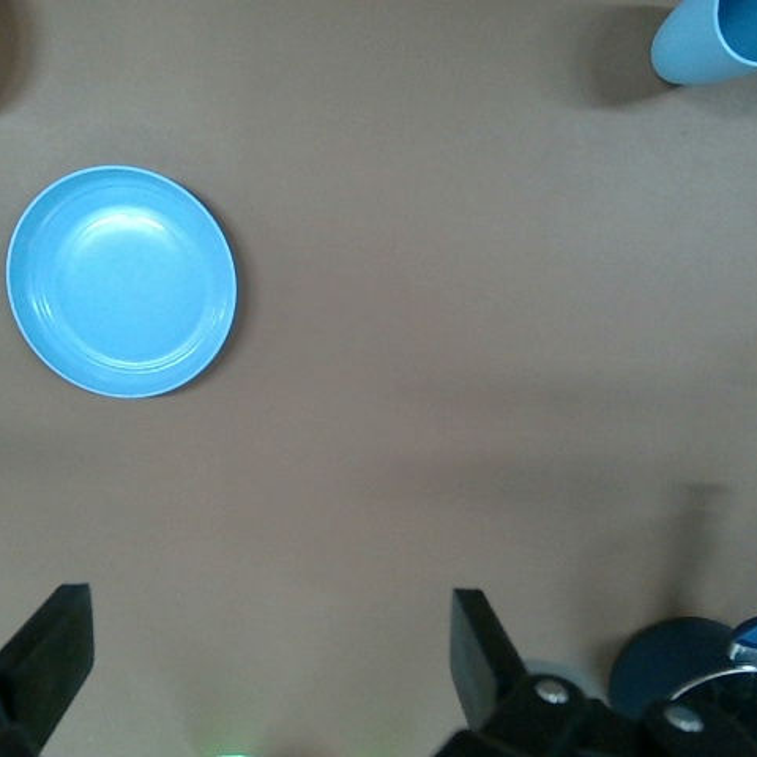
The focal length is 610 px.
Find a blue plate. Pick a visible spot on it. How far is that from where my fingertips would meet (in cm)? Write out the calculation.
Where the fingertips would meet: pixel (277, 603), depth: about 16.4 cm
Blue plate: pixel (119, 267), depth: about 53.5 cm
Forward = object depth - fingertip depth = 53.5 - 16.4 = 37.1 cm
Right of the fingertips: about -16.4 cm
Down from the fingertips: about -16.0 cm
Total distance = sqrt(forward^2 + right^2 + down^2) = sqrt(37.1^2 + (-16.4)^2 + (-16.0)^2) = 43.6 cm
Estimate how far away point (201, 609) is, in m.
0.621
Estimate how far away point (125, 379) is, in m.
0.552
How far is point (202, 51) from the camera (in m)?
0.500
